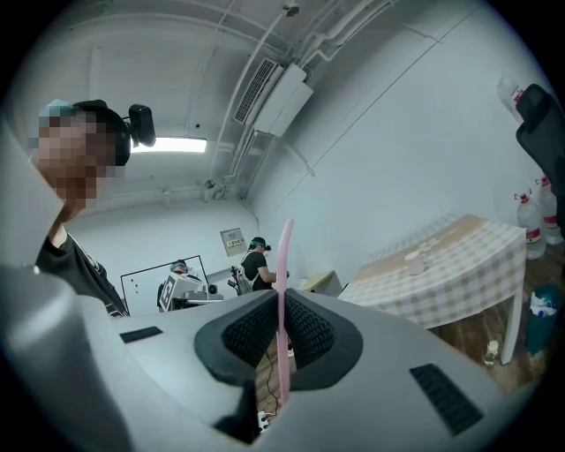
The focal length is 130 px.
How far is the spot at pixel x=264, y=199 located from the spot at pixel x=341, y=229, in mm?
~1710 mm
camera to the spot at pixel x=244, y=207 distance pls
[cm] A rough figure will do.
~317 cm
